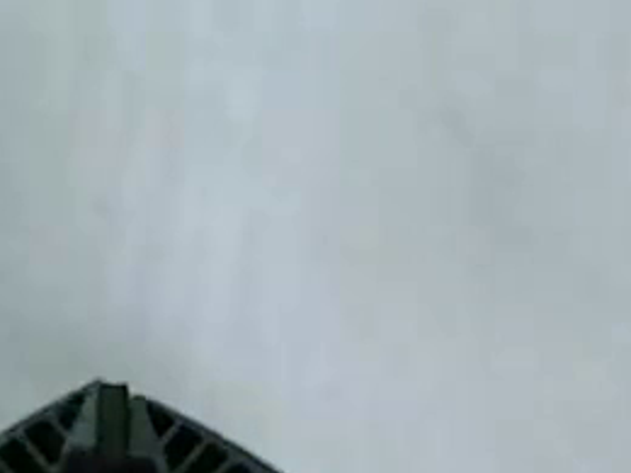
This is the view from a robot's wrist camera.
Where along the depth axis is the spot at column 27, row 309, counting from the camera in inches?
Estimated at 6.4 in.

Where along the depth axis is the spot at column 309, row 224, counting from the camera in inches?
Estimated at 6.1 in.

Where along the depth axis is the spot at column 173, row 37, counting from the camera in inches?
Estimated at 6.6 in.

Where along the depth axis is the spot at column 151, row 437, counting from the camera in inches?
Estimated at 4.7 in.

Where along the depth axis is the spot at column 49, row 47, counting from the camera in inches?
Estimated at 6.8 in.

